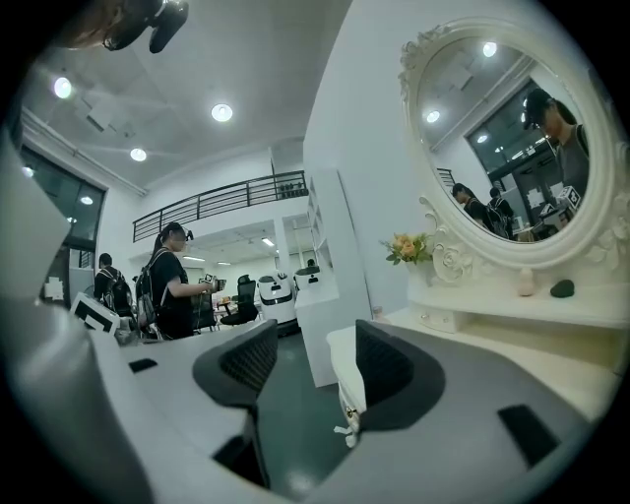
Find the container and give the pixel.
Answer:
[561, 289]

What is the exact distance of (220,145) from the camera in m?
3.214

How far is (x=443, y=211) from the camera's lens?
1.166 ft

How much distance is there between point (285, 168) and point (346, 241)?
3.688 metres

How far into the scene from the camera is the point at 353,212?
115.1cm

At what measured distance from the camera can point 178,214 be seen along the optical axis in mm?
3366

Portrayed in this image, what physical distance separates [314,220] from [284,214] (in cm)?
177.6

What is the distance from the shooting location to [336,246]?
3.849 feet

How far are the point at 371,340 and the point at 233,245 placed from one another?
5.388m

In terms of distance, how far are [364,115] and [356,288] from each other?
1.177 m

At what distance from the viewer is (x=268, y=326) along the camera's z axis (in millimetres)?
84

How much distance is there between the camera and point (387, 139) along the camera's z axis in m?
0.561

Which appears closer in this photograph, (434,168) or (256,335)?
(256,335)

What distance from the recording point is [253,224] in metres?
3.366

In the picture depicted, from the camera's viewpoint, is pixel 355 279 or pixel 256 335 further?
pixel 355 279

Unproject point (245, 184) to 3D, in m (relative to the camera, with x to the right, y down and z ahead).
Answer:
(-1.859, -1.780, 3.587)

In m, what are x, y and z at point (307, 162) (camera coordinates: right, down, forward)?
(-0.149, -1.801, 2.780)

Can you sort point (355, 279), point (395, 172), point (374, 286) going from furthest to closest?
point (355, 279) → point (374, 286) → point (395, 172)
